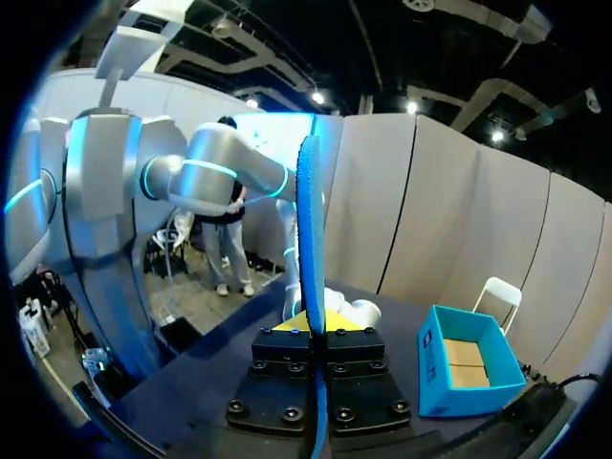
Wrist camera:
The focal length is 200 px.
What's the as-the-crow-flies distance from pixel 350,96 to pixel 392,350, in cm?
514.9 centimeters.
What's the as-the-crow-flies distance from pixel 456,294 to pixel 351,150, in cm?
173.0 centimeters.
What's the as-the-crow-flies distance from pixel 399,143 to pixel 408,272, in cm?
108.4 centimeters.
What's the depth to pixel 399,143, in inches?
54.9 inches.
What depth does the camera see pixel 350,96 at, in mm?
4018 millimeters.
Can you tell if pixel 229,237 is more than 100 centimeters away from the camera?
Yes.
